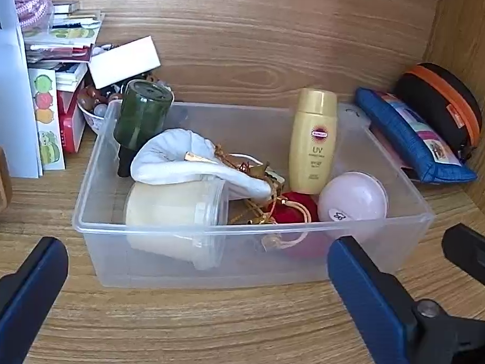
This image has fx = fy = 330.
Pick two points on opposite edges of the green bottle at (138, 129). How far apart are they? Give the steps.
True size ~ 3.5 cm
Edge pixels: (116, 122), (154, 135)
Size in pixels = sqrt((154 - 116)**2 + (135 - 122)**2) = 40 px
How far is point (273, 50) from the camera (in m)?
0.412
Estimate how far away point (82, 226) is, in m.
0.174
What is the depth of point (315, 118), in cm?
29.8
